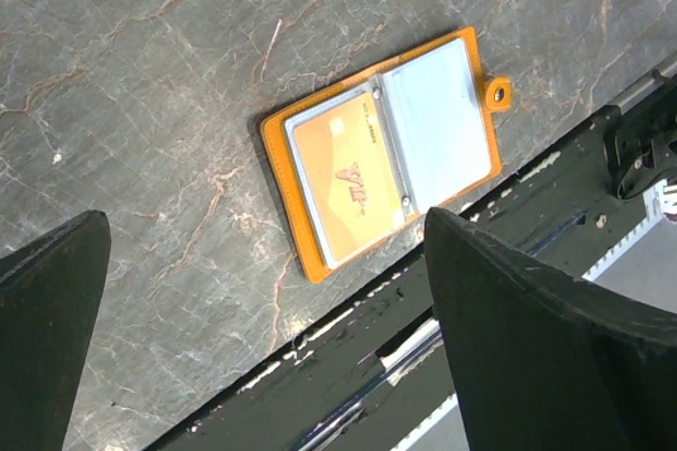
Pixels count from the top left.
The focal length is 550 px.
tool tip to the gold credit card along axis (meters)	0.116
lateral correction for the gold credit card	right
